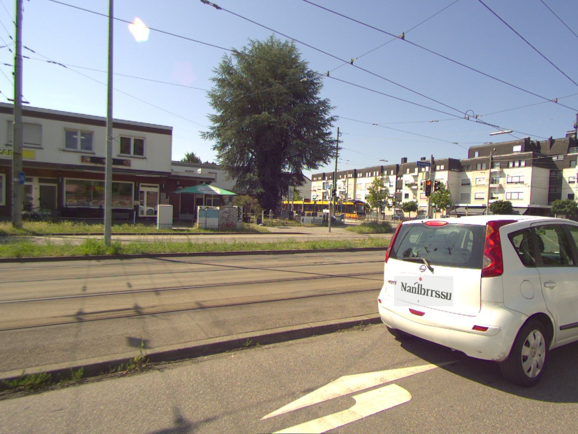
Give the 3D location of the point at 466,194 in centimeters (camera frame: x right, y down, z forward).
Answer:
(3569, -428, 7093)

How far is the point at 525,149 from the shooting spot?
6133 cm

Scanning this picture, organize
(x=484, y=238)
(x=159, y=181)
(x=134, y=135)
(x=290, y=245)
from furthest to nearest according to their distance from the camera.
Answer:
(x=159, y=181)
(x=134, y=135)
(x=290, y=245)
(x=484, y=238)

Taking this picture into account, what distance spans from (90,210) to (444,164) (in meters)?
65.3

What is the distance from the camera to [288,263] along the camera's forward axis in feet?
32.0

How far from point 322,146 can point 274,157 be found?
669cm

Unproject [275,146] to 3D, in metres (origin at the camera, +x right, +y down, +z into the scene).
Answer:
(-1.43, -7.09, 37.45)

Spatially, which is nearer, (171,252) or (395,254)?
(395,254)

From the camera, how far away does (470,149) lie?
73.4 meters

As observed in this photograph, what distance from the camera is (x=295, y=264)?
30.5 ft

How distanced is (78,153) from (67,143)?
276 inches

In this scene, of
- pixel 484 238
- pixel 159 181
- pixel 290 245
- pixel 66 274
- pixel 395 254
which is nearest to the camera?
pixel 484 238

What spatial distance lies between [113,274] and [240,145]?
30.3 metres

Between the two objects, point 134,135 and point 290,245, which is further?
point 134,135

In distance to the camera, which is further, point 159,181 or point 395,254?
point 159,181

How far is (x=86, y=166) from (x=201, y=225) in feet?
29.9

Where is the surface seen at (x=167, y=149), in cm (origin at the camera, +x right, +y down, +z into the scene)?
(-904, -487, 2681)

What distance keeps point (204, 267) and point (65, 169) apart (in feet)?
72.9

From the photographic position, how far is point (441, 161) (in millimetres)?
72089

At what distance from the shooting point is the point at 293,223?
1145 inches

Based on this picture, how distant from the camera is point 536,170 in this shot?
62308 mm

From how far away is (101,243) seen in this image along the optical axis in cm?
997

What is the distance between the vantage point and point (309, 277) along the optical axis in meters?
7.81
